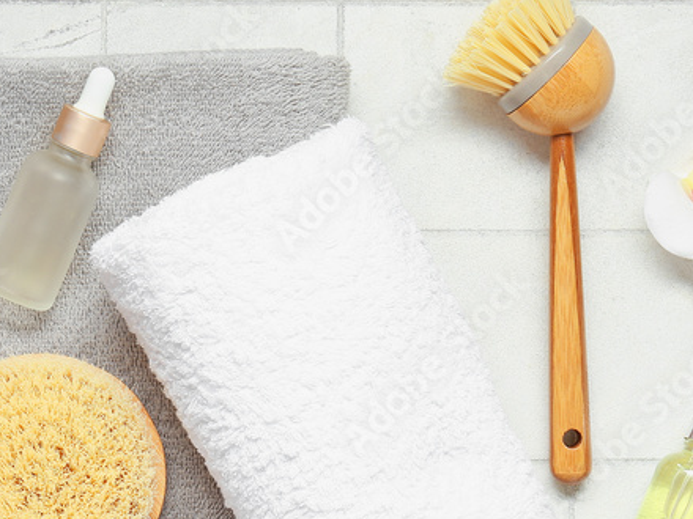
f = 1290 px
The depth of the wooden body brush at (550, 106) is 56.0 centimeters.
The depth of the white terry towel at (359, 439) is 51.6 centimeters.
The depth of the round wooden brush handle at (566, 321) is 57.1 centimeters.
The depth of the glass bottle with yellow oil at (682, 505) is 58.3 centimeters.
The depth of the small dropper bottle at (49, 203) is 54.7 centimeters.
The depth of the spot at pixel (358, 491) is 51.6 centimeters.
